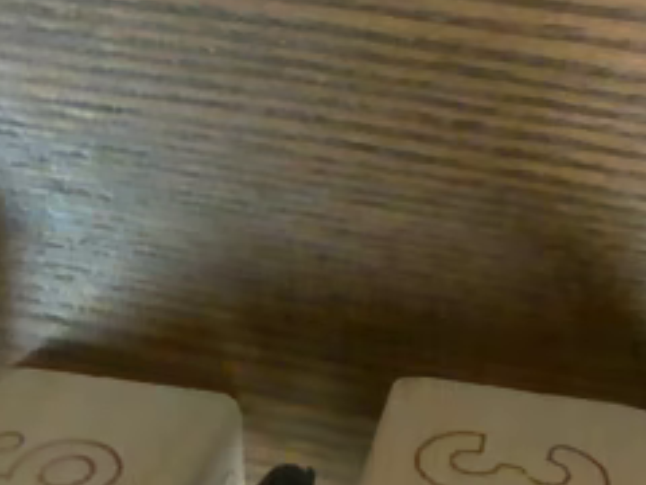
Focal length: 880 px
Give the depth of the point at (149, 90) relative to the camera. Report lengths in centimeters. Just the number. 9.5
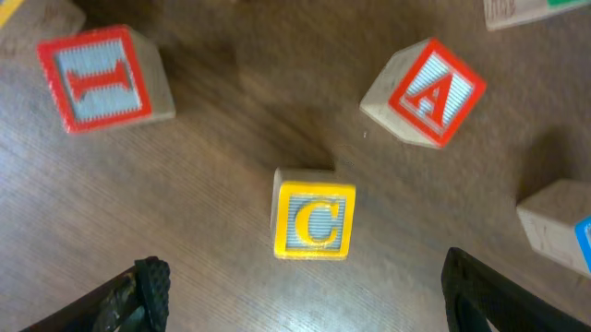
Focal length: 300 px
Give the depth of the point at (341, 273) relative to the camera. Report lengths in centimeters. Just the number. 15.4
